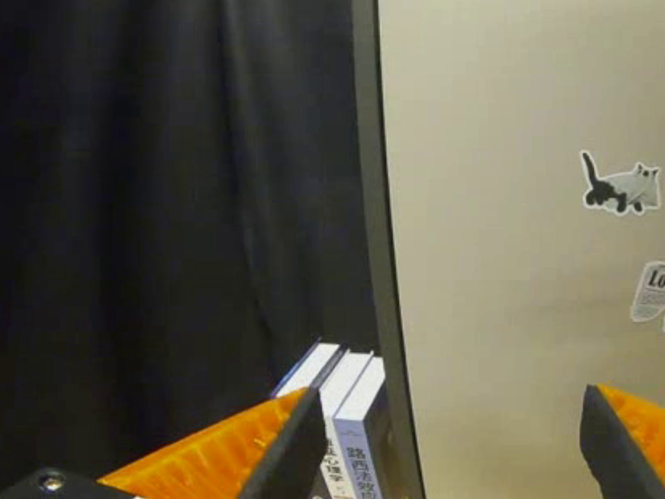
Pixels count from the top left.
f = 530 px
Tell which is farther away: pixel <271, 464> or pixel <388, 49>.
Looking at pixel <271, 464> and pixel <388, 49>, the one further back is pixel <388, 49>.
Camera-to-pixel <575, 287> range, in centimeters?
Pixel <575, 287> lies at roughly 30.6cm from the camera.
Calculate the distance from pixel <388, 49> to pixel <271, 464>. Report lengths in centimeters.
A string stretched from pixel <388, 49> to pixel <271, 464> would measure 27.8cm.
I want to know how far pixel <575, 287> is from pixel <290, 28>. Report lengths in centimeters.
The vector from pixel <575, 287> to pixel <290, 28> has a length of 69.9cm.
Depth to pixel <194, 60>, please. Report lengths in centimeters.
Looking through the camera, pixel <194, 60> is about 79.8cm away.
